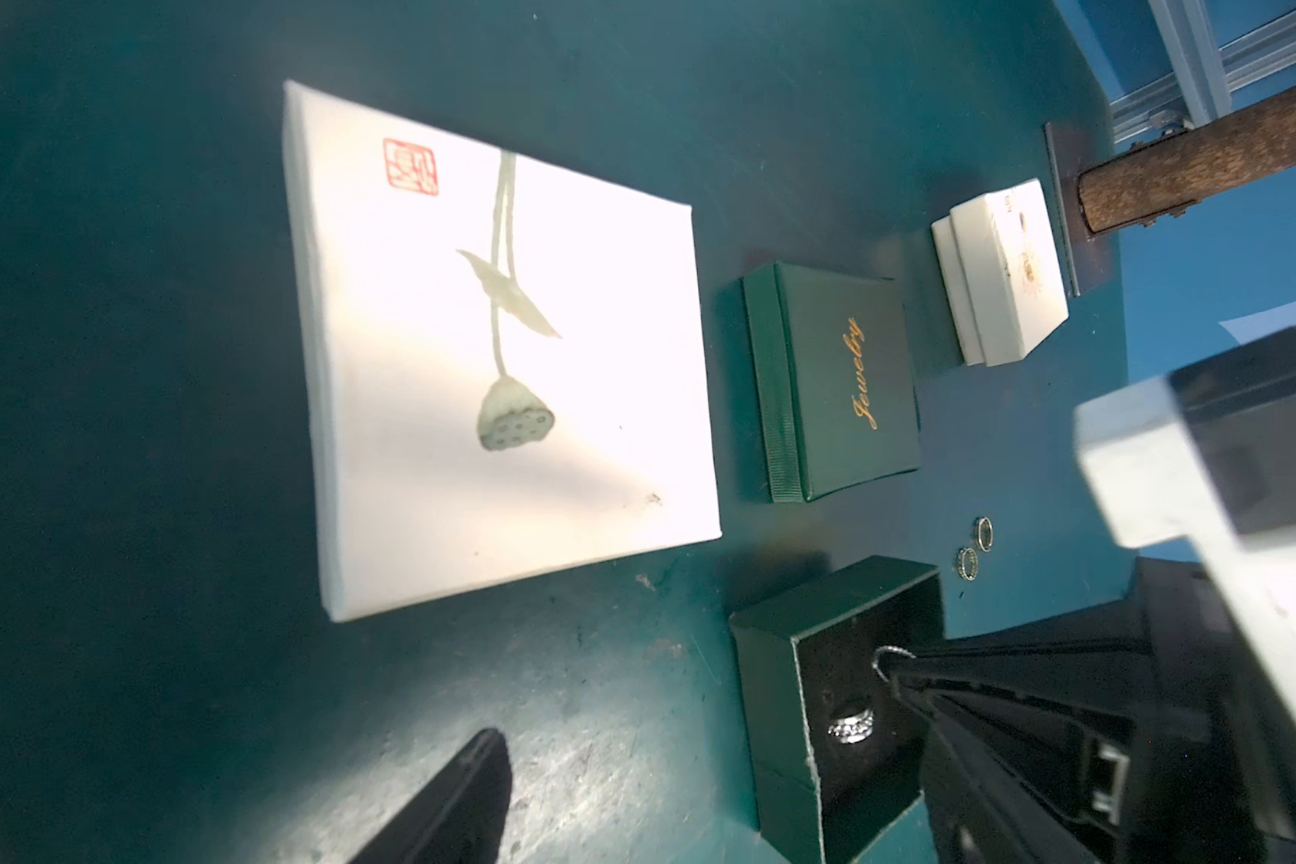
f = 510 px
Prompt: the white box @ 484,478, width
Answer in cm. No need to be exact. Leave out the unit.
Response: 8

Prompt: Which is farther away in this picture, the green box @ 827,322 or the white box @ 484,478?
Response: green box

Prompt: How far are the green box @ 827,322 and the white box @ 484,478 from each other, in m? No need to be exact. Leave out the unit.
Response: 0.14

